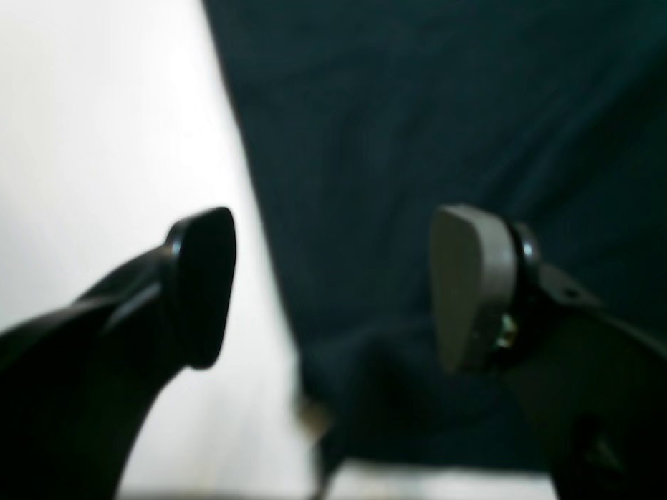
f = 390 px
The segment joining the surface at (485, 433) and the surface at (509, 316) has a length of 14.6 cm.
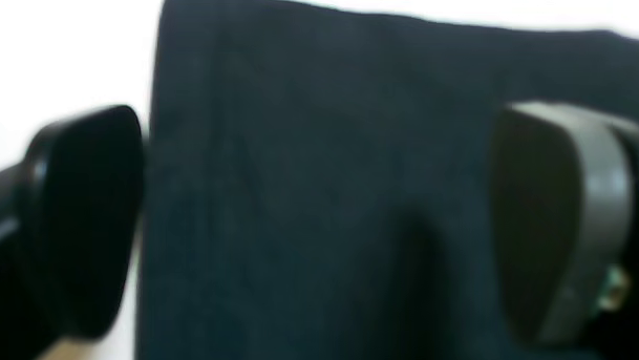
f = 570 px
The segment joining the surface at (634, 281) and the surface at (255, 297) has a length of 9.4 cm.
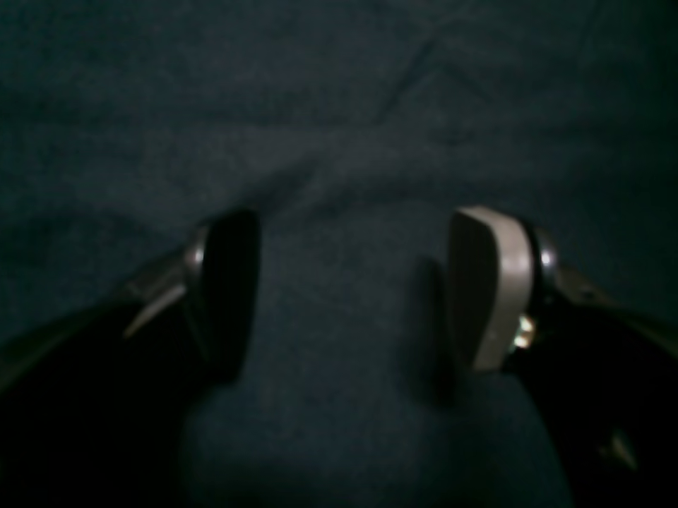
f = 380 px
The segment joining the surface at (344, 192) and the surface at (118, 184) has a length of 7.1 cm.
